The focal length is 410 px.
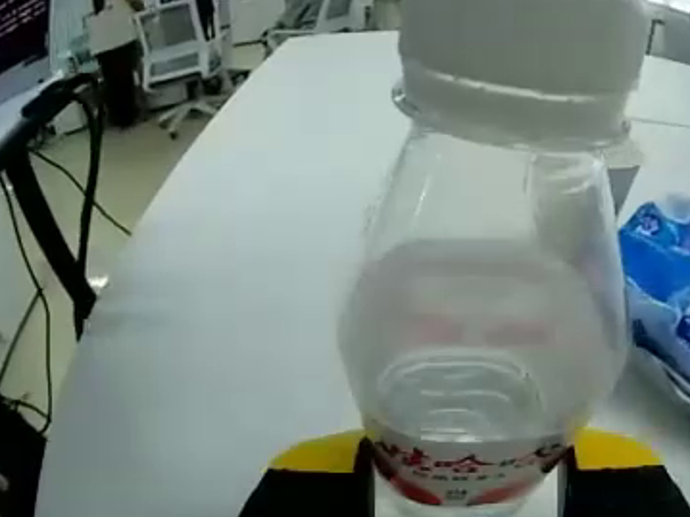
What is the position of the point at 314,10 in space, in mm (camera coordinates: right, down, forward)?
(-285, -1472, 2147)

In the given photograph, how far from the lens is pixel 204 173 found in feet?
1.299

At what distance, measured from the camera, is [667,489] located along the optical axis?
2.01 inches

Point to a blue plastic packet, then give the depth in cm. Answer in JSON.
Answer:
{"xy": [675, 258], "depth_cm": 18.6}

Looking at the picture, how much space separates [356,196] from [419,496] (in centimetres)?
26.5

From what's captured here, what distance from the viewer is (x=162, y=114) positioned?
2792 mm

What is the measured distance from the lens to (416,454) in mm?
72

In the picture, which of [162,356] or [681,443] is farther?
[162,356]

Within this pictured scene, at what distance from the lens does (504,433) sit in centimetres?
6.2

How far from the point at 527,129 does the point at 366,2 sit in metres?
3.187

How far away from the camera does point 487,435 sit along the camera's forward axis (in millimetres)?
63

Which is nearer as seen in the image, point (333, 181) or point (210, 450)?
point (210, 450)

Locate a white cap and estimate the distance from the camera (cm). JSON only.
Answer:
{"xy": [523, 35], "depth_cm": 3.3}

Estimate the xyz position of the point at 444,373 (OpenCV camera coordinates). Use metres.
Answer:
(0.015, 0.018, 0.059)

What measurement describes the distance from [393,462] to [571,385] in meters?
0.044

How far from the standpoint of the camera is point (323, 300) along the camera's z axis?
24.5 cm

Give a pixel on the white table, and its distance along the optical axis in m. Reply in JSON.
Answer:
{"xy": [260, 239], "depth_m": 0.300}

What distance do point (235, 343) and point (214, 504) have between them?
0.311 ft

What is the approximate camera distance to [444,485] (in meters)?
0.080

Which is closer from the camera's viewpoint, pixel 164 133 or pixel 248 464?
pixel 248 464
